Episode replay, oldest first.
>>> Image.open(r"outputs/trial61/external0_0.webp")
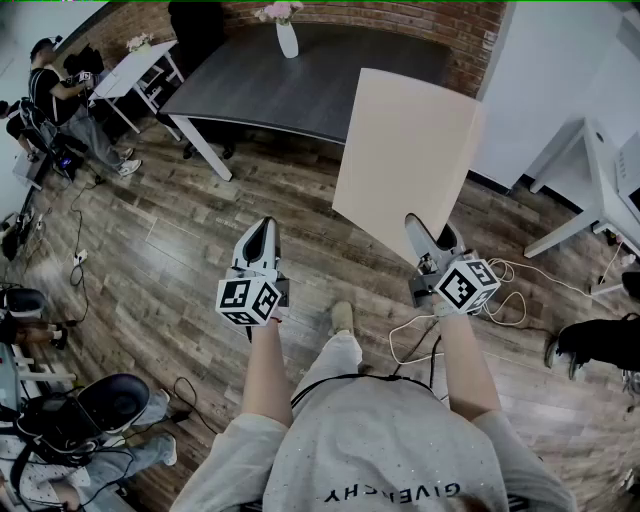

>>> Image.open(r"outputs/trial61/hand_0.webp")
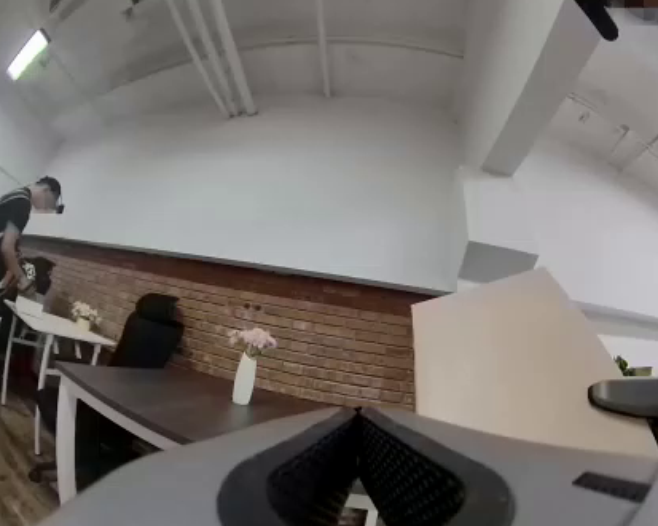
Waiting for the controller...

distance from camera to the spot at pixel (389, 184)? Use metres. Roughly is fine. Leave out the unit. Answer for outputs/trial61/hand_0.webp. 1.5
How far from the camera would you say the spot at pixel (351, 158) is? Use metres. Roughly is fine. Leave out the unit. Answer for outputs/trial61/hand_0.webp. 1.7
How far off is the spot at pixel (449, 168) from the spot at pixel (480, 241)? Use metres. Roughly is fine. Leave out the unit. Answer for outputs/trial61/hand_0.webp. 0.8
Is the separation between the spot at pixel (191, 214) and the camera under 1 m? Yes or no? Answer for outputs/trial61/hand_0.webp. No.
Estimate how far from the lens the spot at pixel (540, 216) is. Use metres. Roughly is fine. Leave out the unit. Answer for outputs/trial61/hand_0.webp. 1.3
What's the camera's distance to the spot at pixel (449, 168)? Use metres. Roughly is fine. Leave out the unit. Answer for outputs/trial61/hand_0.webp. 1.6
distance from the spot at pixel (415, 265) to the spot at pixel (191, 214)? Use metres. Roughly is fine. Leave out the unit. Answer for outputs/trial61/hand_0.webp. 1.5
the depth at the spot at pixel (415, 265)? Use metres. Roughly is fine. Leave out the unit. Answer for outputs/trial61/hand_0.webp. 1.3
